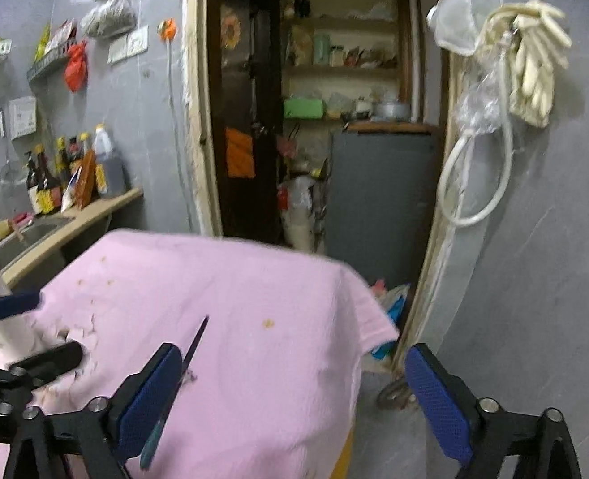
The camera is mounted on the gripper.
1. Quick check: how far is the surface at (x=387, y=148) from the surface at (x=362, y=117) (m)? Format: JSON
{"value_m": 0.36}
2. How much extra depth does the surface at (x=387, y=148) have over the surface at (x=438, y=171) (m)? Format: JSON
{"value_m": 0.26}
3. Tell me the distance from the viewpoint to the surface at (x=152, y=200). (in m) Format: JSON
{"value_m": 0.81}
